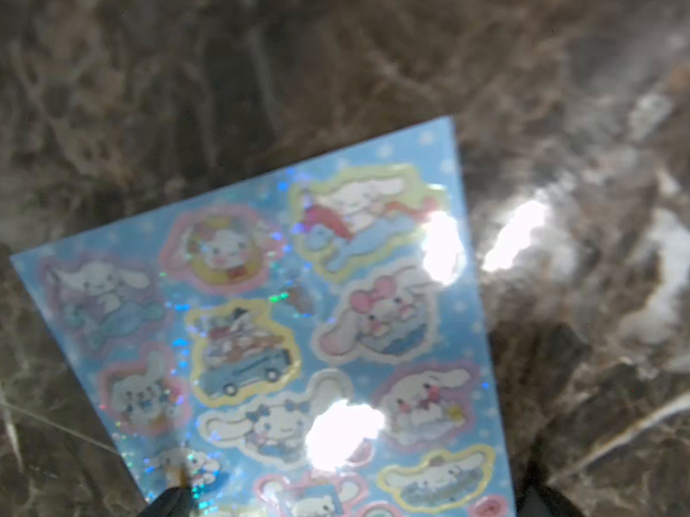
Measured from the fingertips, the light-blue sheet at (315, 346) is 4.2 centimetres away.
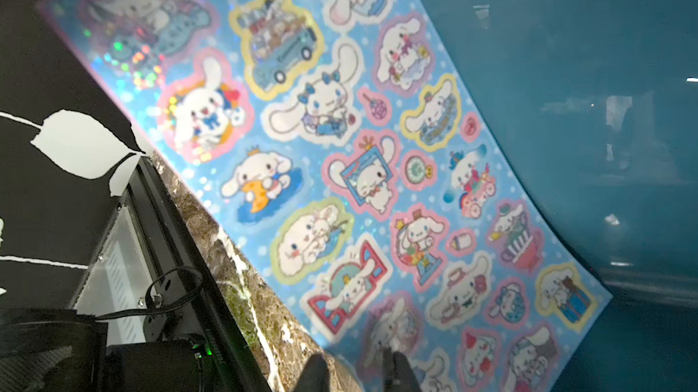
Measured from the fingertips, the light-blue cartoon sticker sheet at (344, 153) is 5.7 centimetres away.
